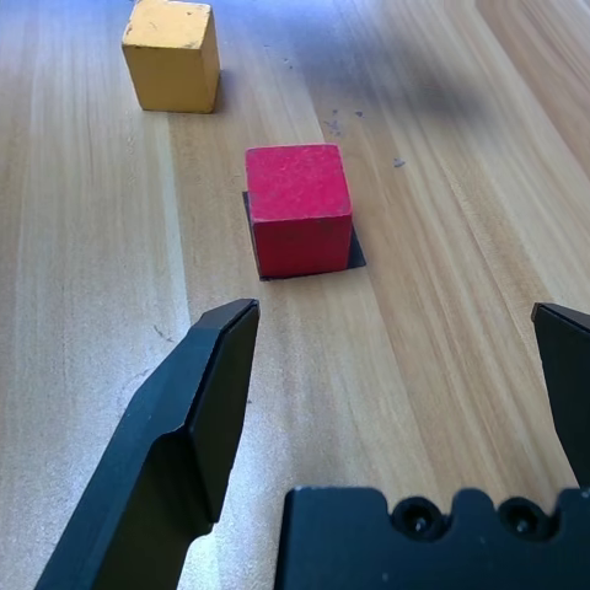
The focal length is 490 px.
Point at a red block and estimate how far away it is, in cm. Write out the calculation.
Pixel: (298, 191)
Endpoints: (295, 146), (305, 273)
Apparent size = sqrt((305 - 295)^2 + (273 - 146)^2) = 127 px
Real size ≈ 5.4 cm
Depth = focal length * real size / apparent size = 490 * 5.4 / 127 = 20.8 cm
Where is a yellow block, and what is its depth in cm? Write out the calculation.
Pixel: (170, 43)
Endpoints: (125, 57), (218, 57)
Apparent size = 218 - 125 = 93 px
Real size ≈ 4.6 cm
Depth = focal length * real size / apparent size = 490 * 4.6 / 93 = 24.2 cm
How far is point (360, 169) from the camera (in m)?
0.256
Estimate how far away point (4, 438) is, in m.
0.172
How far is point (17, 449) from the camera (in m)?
0.170
